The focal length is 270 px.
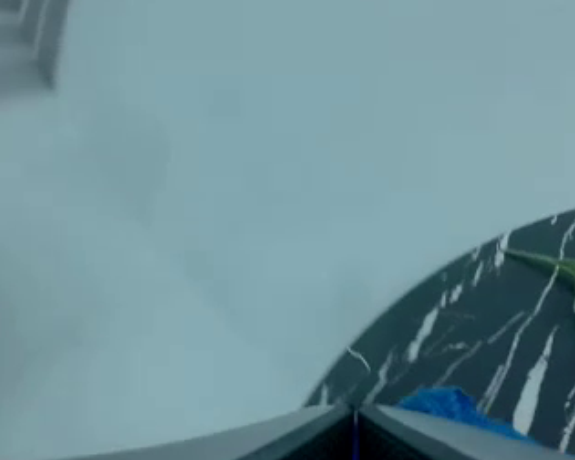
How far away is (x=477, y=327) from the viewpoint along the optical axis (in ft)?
0.81

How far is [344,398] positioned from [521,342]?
0.21 metres

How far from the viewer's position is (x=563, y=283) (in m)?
0.20

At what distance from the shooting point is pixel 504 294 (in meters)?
0.26

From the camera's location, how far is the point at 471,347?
0.753 feet

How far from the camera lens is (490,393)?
175mm

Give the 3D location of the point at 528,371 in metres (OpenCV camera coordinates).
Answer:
(0.211, 0.123, 0.164)

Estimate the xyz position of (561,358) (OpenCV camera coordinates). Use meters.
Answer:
(0.236, 0.108, 0.149)

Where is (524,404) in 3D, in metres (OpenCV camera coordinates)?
(0.191, 0.142, 0.144)

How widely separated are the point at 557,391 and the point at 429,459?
0.675 feet

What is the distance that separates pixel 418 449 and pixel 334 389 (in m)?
0.29

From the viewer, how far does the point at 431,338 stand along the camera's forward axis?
10.96 inches

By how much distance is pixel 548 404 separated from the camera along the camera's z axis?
0.13m

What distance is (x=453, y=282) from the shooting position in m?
0.33

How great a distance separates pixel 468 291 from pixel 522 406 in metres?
0.18

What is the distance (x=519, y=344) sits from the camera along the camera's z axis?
0.632 feet
